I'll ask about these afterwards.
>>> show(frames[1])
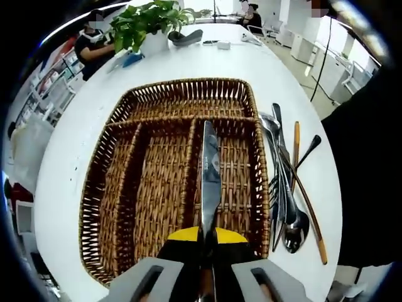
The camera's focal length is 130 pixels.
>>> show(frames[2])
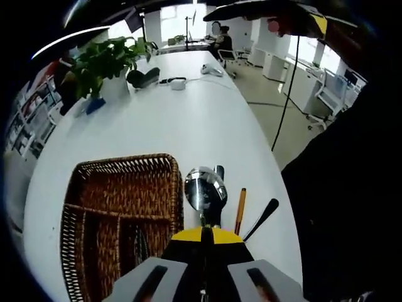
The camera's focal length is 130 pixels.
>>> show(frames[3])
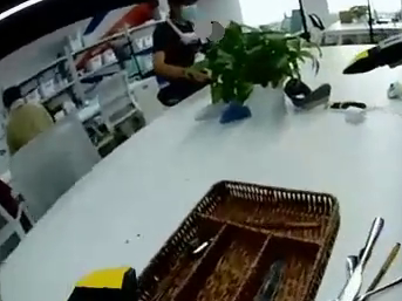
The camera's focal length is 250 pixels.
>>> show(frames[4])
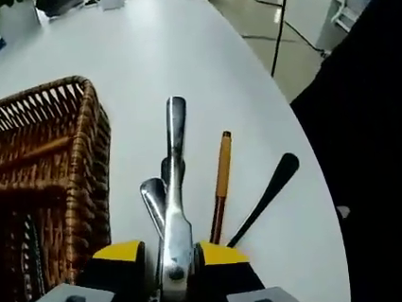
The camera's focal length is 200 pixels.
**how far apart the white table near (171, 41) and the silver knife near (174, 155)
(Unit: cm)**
19.4 centimeters

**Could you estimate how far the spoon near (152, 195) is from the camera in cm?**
Around 14.4 centimeters.

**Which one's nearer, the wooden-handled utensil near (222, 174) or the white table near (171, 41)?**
The wooden-handled utensil, it seems.

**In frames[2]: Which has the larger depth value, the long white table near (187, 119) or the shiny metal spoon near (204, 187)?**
The long white table is the farther one.

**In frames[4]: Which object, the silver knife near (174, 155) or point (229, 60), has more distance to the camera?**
Point (229, 60), by depth.

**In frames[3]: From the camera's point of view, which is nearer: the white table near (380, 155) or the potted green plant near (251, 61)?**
The white table is nearer the lens.

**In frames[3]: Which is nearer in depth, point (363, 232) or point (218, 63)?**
Point (363, 232) sits closer.

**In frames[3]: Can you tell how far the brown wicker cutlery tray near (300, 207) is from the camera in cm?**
It's 40.6 centimeters away.

